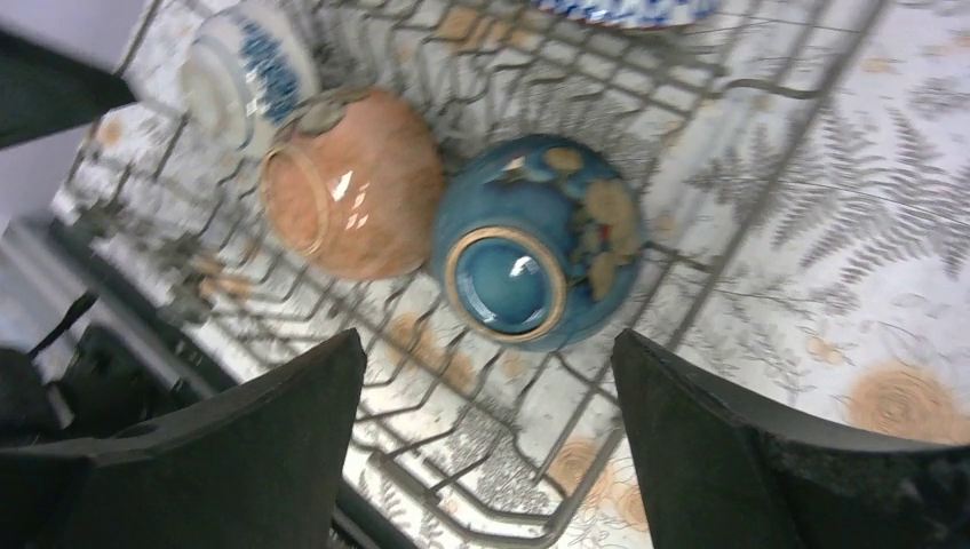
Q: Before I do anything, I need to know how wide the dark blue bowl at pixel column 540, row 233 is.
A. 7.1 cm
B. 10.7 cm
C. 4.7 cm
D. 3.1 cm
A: B.
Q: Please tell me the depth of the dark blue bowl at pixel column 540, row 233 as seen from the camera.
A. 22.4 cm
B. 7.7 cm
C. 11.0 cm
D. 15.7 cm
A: A.
